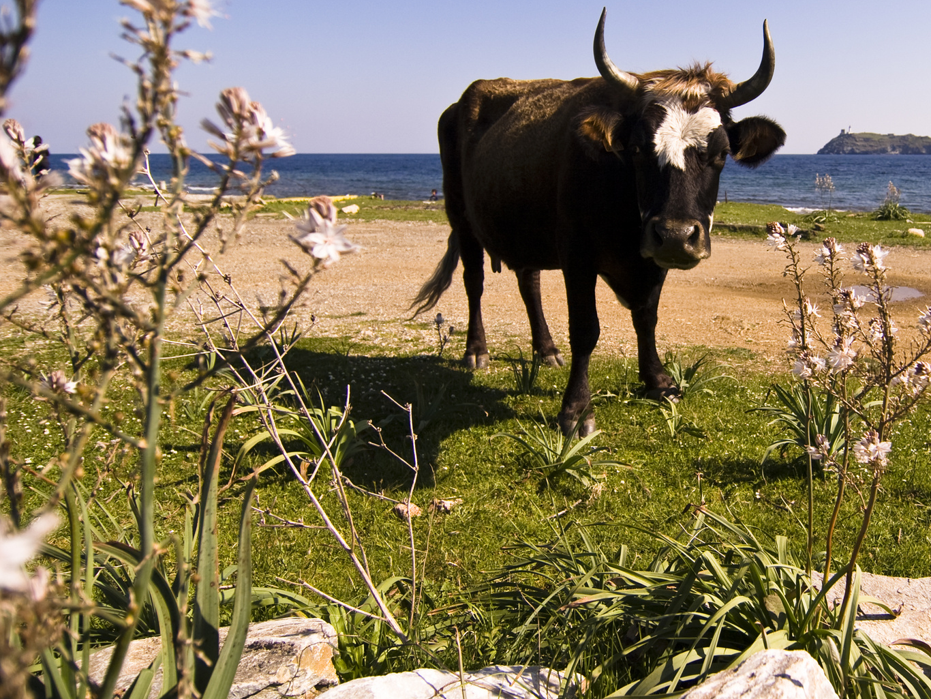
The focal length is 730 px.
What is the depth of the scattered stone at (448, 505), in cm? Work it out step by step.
Edge pixels: (431, 505), (462, 502)
True span ≈ 18.7 cm
Span in pixels = sqrt((462 - 431)^2 + (505 - 502)^2) = 31 px
Distance from the camera = focal length * true span / span in pixels = 730 * 18.7 / 31 = 440.4 cm
